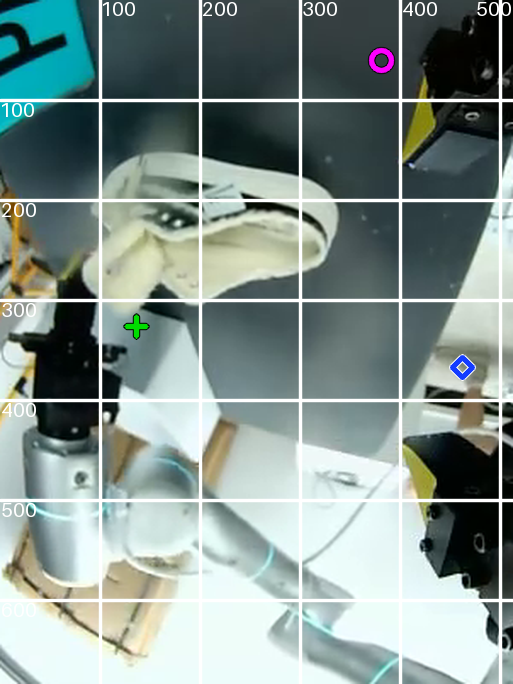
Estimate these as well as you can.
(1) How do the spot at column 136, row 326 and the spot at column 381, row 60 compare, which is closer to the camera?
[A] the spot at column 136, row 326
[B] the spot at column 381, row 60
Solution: [B]
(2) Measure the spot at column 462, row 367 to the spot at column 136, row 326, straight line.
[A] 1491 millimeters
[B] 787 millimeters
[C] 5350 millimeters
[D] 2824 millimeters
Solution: [A]
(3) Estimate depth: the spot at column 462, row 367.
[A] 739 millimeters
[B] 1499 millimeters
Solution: [B]
